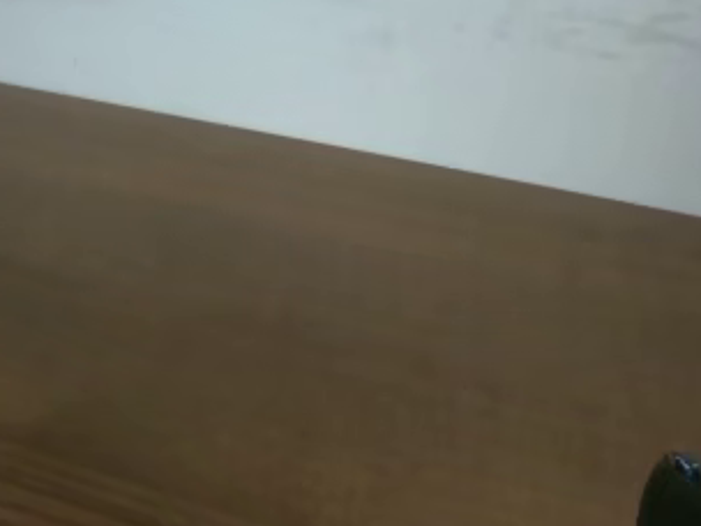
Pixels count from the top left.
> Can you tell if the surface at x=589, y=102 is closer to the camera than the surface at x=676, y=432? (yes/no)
no
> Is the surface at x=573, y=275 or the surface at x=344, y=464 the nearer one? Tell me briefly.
The surface at x=344, y=464, it seems.
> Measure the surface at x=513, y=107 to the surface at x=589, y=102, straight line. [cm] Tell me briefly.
About 5.7 cm apart.
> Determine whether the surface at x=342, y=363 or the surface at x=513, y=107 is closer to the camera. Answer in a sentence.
I'd say the surface at x=342, y=363.
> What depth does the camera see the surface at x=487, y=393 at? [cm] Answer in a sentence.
The surface at x=487, y=393 sits about 39.4 cm away.
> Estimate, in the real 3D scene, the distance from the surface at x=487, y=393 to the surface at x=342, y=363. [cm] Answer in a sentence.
I get 7.6 cm.
